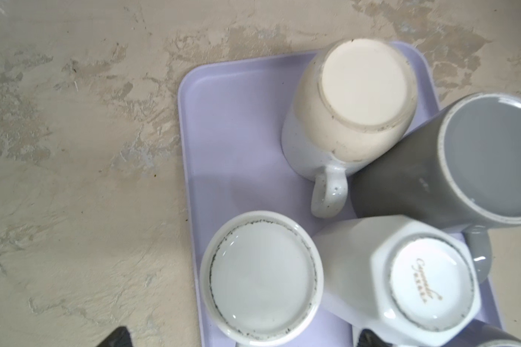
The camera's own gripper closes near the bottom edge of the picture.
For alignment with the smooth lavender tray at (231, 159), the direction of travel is left.
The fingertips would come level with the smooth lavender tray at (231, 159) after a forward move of 19 centimetres.
